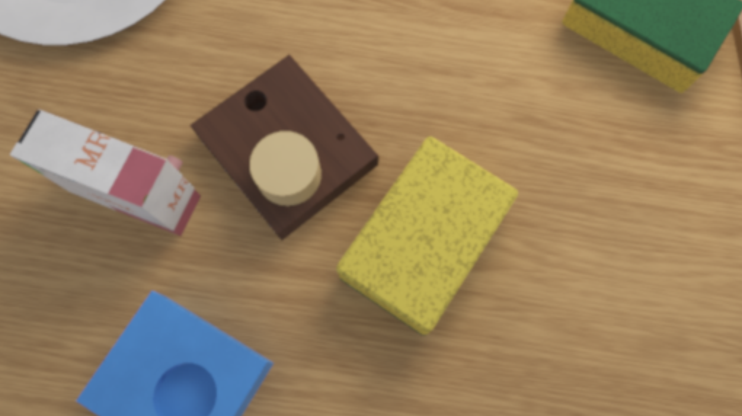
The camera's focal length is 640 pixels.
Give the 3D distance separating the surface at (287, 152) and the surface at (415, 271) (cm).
10.9 cm.
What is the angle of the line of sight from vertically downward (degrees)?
15 deg.
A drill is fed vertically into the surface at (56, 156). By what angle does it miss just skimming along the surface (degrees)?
90 deg.
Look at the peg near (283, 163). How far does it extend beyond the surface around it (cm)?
2.4 cm.
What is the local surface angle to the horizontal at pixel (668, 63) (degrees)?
89 deg.
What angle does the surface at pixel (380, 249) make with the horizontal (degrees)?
0 deg.
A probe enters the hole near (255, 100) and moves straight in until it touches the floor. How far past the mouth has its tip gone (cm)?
1.9 cm.
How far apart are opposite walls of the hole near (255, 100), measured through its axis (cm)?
1.6 cm.
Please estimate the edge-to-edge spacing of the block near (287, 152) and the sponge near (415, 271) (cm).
2.2 cm.
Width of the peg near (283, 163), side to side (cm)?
4.2 cm.
